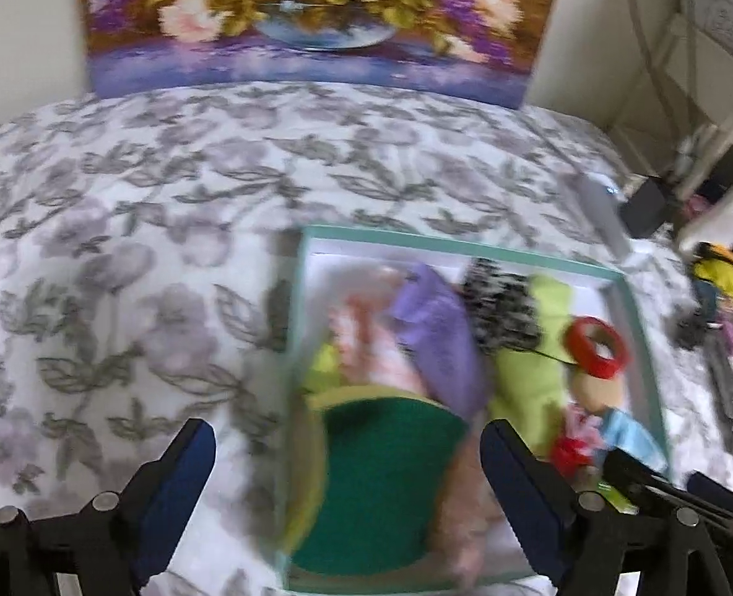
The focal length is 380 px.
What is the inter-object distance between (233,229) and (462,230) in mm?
194

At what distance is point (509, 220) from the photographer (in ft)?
1.127

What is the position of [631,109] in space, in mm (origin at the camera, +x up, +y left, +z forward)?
(356, -493, 514)

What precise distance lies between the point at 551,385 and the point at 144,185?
378 millimetres

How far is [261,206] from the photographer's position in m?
0.301

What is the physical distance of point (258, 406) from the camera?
0.731 ft

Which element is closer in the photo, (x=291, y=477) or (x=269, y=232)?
(x=291, y=477)

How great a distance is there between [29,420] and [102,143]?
305 mm

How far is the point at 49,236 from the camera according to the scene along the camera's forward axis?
9.82 inches

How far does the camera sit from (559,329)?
10.69 inches

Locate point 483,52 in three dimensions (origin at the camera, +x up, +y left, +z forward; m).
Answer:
(0.319, -0.154, 0.401)

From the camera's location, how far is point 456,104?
44.4 cm

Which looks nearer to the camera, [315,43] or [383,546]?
[383,546]

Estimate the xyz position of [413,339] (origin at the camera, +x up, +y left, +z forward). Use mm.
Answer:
(-22, -26, 205)

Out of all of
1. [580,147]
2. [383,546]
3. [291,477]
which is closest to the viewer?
[383,546]

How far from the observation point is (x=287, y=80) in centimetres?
41.5

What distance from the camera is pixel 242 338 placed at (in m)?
0.243

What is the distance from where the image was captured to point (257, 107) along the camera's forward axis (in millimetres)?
378

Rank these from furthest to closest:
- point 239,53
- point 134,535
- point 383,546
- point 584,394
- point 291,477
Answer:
point 239,53 → point 584,394 → point 291,477 → point 383,546 → point 134,535

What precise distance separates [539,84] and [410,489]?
1.971 ft

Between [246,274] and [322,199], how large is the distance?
0.097 metres

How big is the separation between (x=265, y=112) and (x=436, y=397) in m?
0.346

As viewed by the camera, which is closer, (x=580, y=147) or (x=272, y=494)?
(x=272, y=494)
